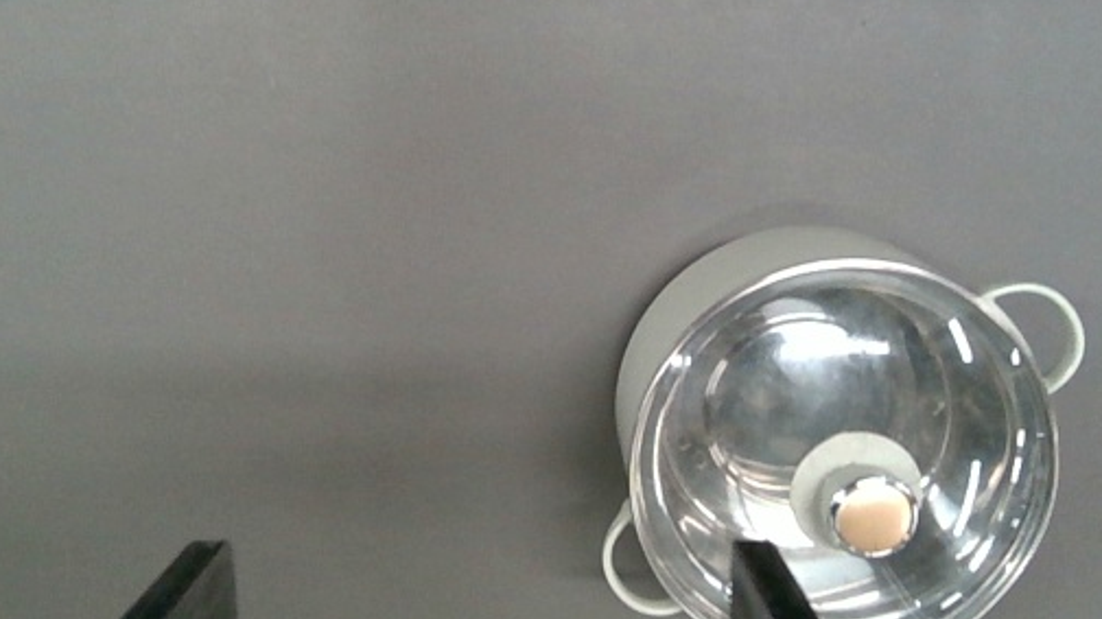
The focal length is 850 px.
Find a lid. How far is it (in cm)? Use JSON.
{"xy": [849, 412], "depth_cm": 56.9}
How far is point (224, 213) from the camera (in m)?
0.611
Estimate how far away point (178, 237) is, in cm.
61.7
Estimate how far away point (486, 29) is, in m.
0.578
